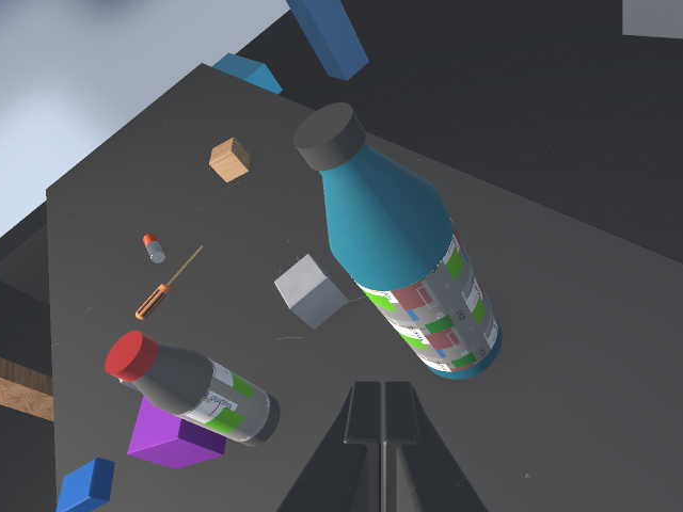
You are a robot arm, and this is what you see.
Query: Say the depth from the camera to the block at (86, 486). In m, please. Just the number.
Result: 0.399
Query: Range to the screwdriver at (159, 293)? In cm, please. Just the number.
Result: 55.8
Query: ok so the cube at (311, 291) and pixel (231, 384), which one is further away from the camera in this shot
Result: cube at (311, 291)
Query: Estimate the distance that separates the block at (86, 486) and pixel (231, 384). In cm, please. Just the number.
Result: 19.6
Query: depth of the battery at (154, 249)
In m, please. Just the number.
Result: 0.623
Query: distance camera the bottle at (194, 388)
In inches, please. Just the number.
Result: 11.7
